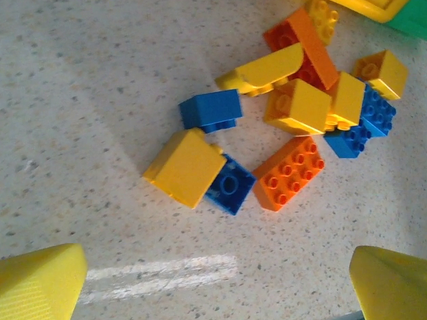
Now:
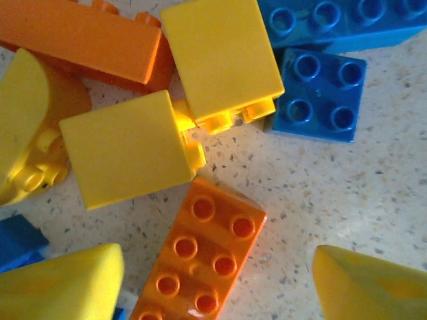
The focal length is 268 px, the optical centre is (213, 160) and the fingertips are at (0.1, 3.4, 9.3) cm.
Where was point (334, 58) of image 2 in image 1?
[365, 126]
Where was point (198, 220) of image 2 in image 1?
[309, 152]
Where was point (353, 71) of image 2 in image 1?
[368, 134]
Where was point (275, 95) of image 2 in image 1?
[355, 124]
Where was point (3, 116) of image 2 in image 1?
[279, 60]
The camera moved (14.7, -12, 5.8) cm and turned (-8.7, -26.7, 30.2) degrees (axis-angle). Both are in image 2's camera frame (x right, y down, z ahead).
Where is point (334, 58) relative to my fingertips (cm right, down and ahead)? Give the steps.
In image 1: (365, 126)
Lens distortion: small
Without the rotation = (365, 126) rotated by (8.7, 26.7, -30.2) degrees = (540, -109)
Shift in x = 540 - 334 = 206 px
Pixels from centre = 540 - 213 = 327 px
Depth = (focal length × move right - pixels from centre × move ahead) / shift = (268 × 14.7 - 327 × 5.8) / 206 = (3939.6 - 1896.6) / 206 = 2043 / 206 = 9.9 cm
Right of the camera = (x - centre x) × depth / focal length = (334 - 213) × 9.9 / 268 = 4.5 cm
Down from the camera = (y - centre y) × depth / focal length = (58 - 160) × 9.9 / 268 = -3.8 cm
From the fingertips = (right, down, depth) - fingertips = (4.5, -3.8, 9.9) - (0.1, 3.4, 9.3) = (4.4, -7.2, 0.6) cm
Would the fingertips close on that exact spot? no
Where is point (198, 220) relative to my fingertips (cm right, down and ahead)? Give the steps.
In image 1: (309, 152)
Lens distortion: small
Without the rotation = (309, 152) rotated by (8.7, 26.7, -30.2) degrees = (454, -5)
Shift in x = 454 - 198 = 256 px
Pixels from centre = 454 - 213 = 241 px
Depth = (focal length × move right - pixels from centre × move ahead) / shift = (268 × 14.7 - 241 × 5.8) / 256 = (3939.6 - 1397.8) / 256 = 2541.8 / 256 = 9.9 cm
Right of the camera = (x - centre x) × depth / focal length = (198 - 213) × 9.9 / 268 = -0.6 cm
Down from the camera = (y - centre y) × depth / focal length = (220 - 160) × 9.9 / 268 = 2.2 cm
From the fingertips = (right, down, depth) - fingertips = (-0.6, 2.2, 9.9) - (0.1, 3.4, 9.3) = (-0.7, -1.2, 0.6) cm
Would the fingertips close on that exact spot? maybe
